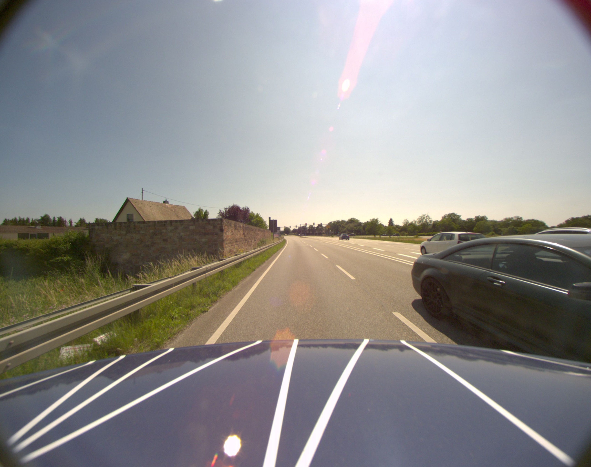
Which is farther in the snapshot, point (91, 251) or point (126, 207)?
point (126, 207)

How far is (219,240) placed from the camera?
31.6 ft

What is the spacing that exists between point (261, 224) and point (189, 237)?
22372 mm

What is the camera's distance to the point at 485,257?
3182 mm

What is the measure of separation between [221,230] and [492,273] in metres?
9.17

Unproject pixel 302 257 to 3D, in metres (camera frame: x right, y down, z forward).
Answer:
(0.44, 1.54, 14.61)

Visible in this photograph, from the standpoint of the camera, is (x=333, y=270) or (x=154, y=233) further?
(x=154, y=233)

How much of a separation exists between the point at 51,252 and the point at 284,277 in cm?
1299

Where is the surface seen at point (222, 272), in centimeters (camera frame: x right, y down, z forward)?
(-242, 120, 677)

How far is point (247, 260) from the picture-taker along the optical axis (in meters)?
9.86

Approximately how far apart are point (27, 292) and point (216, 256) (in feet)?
25.1

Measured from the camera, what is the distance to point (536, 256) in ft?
10.7

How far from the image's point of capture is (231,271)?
328 inches

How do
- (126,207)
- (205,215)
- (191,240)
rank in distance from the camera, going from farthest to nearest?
(205,215) > (126,207) > (191,240)

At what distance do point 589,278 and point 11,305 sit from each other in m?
14.3

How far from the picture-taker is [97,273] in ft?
31.4

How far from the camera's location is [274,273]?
8.87 m

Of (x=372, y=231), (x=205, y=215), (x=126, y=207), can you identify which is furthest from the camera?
(x=372, y=231)

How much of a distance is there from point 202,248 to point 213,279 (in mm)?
4499

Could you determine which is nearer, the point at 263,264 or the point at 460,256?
the point at 460,256

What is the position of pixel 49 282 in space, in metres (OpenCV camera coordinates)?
(-11.62, 2.20, 9.75)

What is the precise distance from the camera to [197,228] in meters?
9.94

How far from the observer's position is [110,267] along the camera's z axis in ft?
37.5
